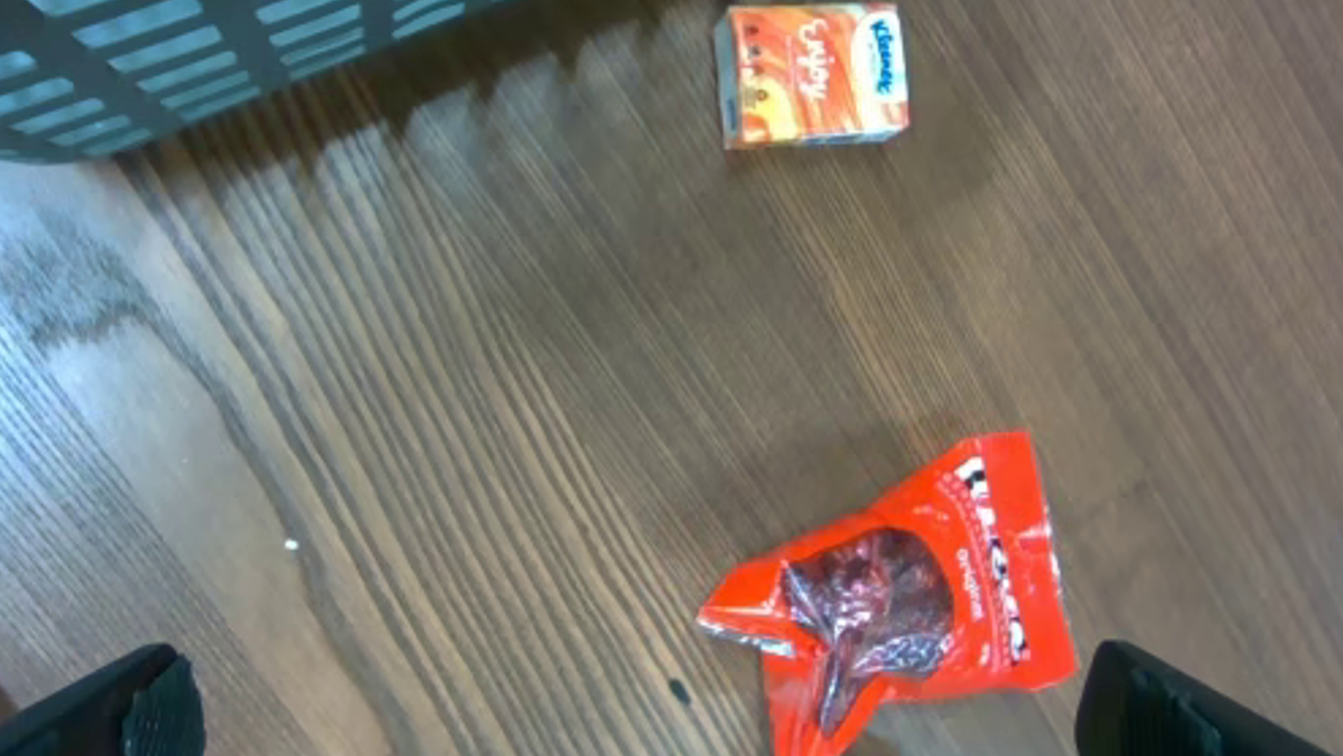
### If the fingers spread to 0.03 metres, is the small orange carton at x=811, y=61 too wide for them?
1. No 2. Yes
2

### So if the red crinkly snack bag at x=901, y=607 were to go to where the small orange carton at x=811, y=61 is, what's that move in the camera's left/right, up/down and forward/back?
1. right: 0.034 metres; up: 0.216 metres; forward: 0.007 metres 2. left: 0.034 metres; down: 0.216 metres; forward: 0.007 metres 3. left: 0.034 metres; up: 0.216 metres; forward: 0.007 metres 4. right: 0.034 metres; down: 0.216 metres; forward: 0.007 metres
3

